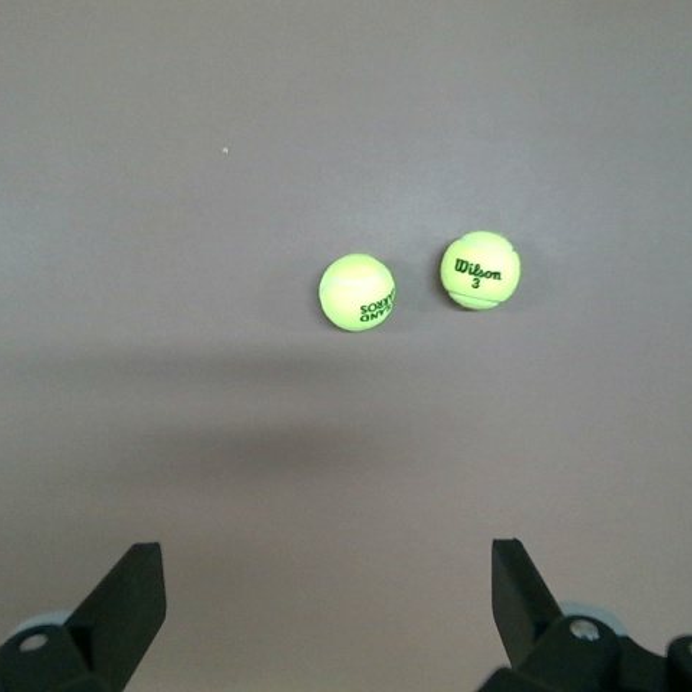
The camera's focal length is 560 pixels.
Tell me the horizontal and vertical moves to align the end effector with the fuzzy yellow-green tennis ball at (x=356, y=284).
Depth aside, aligning with the fuzzy yellow-green tennis ball at (x=356, y=284) needs a move of 0.7 cm right and 7.7 cm up.
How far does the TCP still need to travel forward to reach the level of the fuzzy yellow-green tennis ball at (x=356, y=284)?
Only counting the approach direction, the fuzzy yellow-green tennis ball at (x=356, y=284) is forward of the fingertip plane by 31.8 cm.
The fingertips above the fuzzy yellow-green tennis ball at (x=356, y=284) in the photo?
No.
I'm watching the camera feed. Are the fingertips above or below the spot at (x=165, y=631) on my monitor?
In the picture, the fingertips are above the spot at (x=165, y=631).
